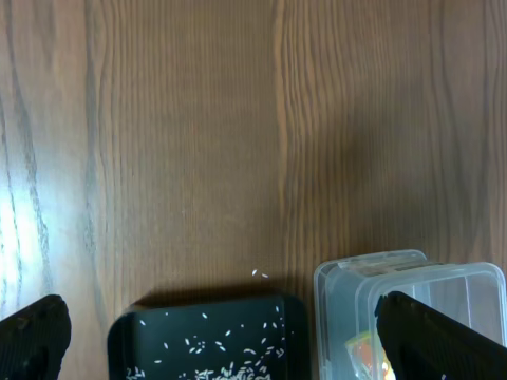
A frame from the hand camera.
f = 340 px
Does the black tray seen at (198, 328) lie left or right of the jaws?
Left
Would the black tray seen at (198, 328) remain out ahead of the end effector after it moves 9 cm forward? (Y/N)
Y
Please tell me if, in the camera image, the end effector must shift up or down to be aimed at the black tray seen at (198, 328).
Down
